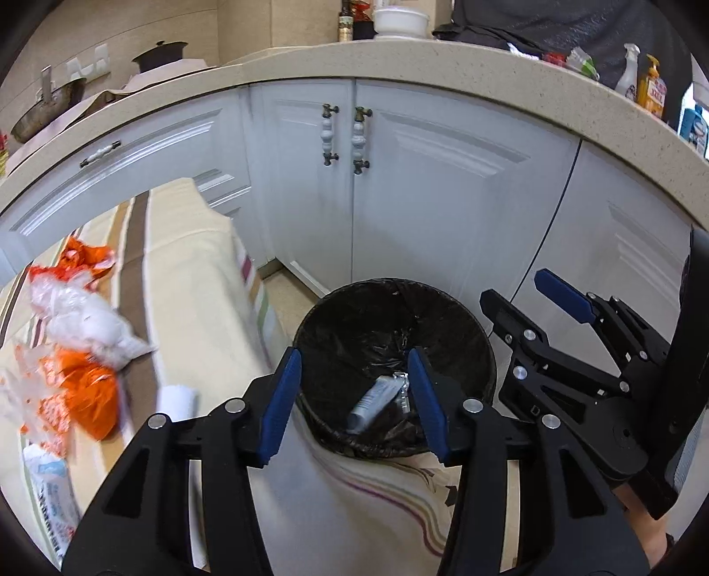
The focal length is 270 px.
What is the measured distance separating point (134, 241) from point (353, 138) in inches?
13.56

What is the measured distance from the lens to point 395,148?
38.3cm

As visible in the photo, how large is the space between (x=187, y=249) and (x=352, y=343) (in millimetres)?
324

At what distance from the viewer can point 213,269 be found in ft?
0.627

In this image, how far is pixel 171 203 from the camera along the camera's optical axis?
28.0 cm

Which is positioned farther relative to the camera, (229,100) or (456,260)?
(229,100)

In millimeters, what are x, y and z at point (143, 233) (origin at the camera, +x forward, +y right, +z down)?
(233, -235, -59)

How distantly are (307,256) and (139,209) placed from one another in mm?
545

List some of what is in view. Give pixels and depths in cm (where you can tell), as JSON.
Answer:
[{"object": "speckled stone counter", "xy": [398, 57], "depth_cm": 25.4}, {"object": "table", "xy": [194, 283], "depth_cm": 18.0}, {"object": "printed white packet", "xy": [52, 492]}, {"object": "white crumpled plastic bag", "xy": [88, 325]}, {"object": "black-lined trash bin", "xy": [481, 350], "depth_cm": 35.2}]

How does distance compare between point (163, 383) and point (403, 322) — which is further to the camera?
point (403, 322)

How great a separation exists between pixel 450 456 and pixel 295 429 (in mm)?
80

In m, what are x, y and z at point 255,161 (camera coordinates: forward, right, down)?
(0.707, -0.293, -0.366)

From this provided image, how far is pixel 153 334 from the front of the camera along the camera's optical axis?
14.6 centimetres

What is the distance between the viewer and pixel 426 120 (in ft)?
1.039

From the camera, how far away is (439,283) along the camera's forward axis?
46.2 centimetres

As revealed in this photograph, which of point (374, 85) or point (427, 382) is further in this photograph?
point (374, 85)

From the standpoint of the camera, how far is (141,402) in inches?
4.41

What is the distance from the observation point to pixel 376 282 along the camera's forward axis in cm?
43.4
